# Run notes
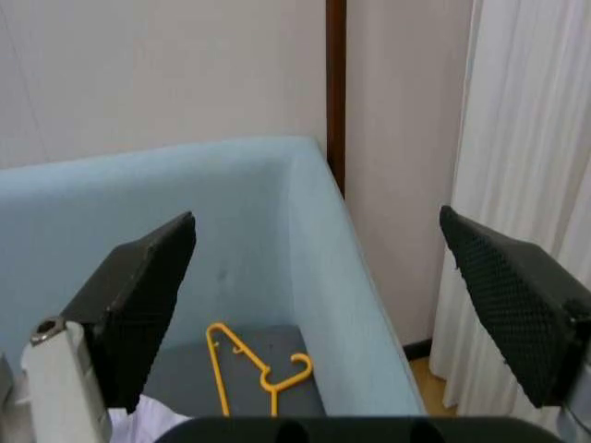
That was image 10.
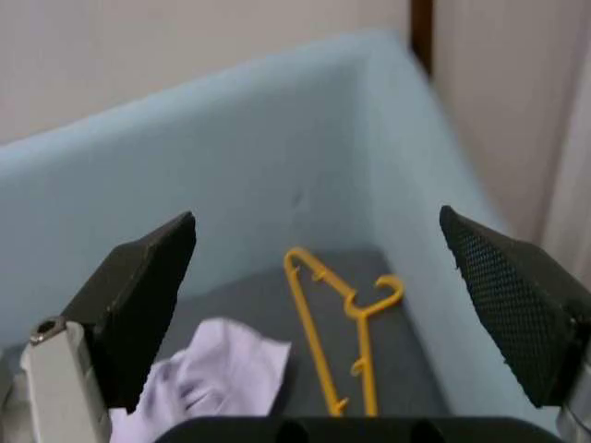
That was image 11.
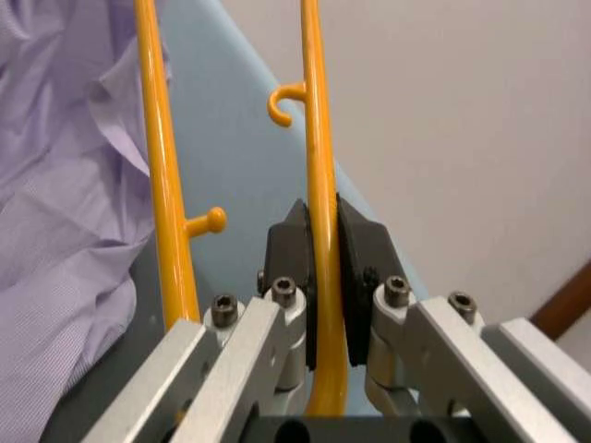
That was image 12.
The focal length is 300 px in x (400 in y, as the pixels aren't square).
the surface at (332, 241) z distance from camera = 12.0cm
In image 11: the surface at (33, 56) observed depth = 63.3cm
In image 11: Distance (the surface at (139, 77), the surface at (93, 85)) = 10.5cm
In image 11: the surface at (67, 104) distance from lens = 67.1cm
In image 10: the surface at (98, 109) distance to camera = 66.8cm
